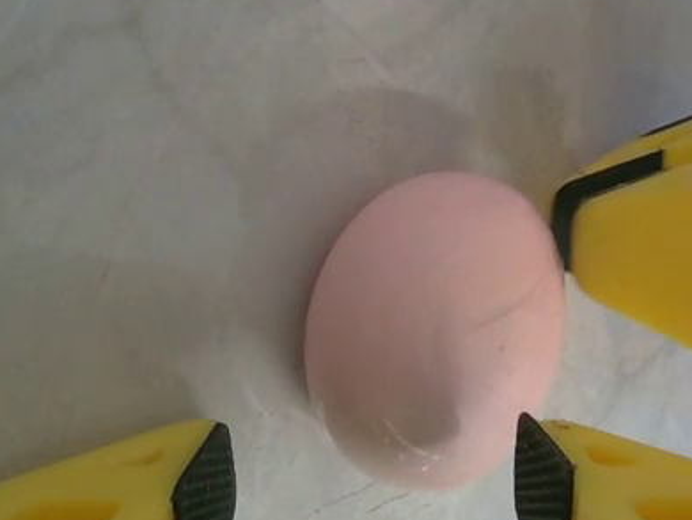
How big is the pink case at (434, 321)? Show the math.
Physical size ≈ 4.6 cm
Edge pixels: (434, 174), (434, 488)
Apparent size = 488 - 174 = 314 px
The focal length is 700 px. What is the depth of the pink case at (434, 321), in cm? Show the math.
Depth = focal length × physical size / apparent size = 700 × 4.6 / 314 = 10.3 cm
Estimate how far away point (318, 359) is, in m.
0.094
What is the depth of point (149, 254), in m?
0.086
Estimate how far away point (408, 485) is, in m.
0.102
